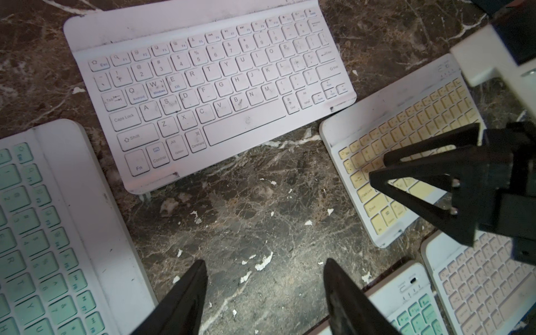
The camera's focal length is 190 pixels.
Right now, the lengthwise mint keypad seen at <47, 301> is 16.8 centimetres from the gripper tips.
